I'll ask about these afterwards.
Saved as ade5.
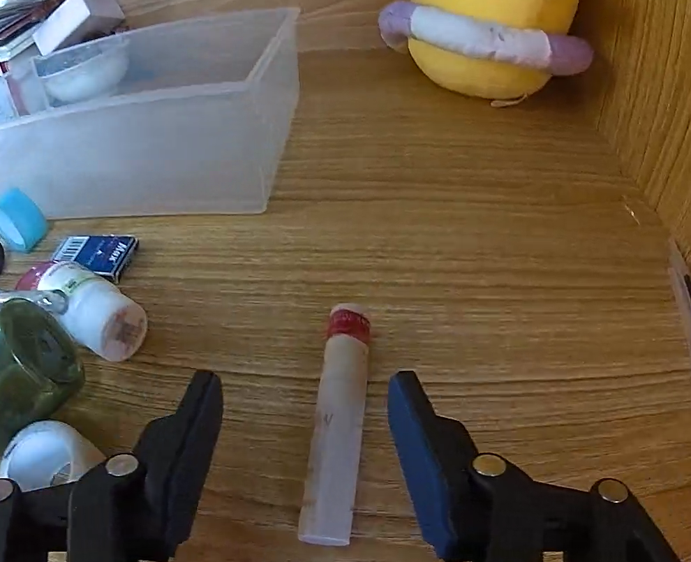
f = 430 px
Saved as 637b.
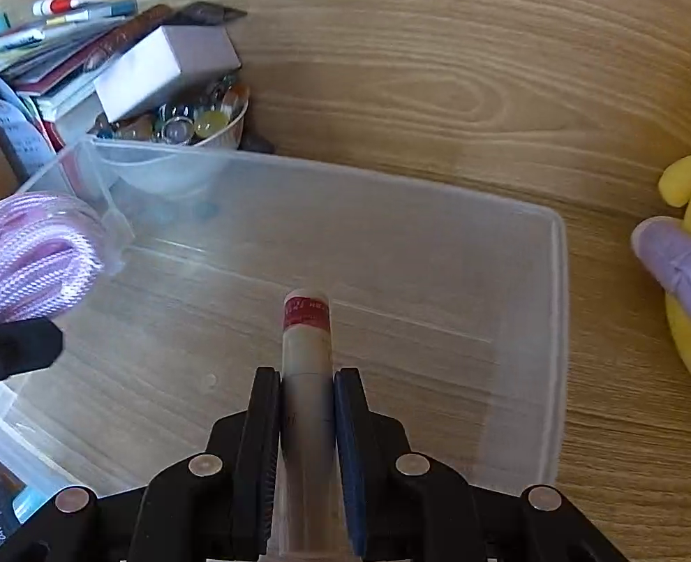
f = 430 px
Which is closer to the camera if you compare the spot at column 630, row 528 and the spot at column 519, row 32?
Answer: the spot at column 630, row 528
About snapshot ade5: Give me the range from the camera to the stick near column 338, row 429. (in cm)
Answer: around 12.7 cm
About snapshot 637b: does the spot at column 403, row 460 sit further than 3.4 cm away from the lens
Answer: yes
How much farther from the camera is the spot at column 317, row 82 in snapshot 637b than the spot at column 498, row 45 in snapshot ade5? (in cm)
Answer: 5.8 cm
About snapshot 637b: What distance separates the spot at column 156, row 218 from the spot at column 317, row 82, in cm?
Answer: around 14.0 cm
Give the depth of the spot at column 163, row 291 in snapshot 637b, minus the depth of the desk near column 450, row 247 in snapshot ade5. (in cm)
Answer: 3.5 cm
